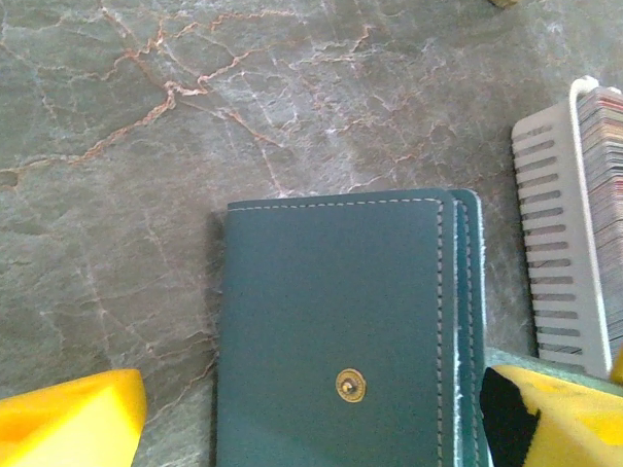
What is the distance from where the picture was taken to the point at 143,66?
132mm

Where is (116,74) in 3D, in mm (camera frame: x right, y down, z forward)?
(-61, -50, 127)

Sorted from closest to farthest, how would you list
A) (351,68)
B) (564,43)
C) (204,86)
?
(204,86), (351,68), (564,43)

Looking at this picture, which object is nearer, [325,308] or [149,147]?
[325,308]

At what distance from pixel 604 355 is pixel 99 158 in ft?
0.798

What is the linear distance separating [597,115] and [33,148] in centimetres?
25.3

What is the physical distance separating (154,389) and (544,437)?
0.337 ft

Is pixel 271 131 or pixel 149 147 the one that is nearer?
pixel 149 147

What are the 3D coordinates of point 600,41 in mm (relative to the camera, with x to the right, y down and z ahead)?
(260, -172, 367)

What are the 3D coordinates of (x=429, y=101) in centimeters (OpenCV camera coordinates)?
(6.3, -7.0, 21.6)

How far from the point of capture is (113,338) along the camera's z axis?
0.117 m

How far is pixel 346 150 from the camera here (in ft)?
0.582

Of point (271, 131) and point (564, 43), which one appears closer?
point (271, 131)

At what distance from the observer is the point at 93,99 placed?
4.79 inches

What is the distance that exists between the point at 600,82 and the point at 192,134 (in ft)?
1.235

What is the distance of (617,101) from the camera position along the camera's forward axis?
226 mm

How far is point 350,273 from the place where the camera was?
108 millimetres

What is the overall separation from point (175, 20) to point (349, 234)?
0.099 meters

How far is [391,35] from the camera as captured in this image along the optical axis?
0.671ft

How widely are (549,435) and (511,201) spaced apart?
20.7 cm

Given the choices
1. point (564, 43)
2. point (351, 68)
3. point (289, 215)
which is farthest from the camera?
point (564, 43)

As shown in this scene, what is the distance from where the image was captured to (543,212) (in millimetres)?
236

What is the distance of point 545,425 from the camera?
68 millimetres
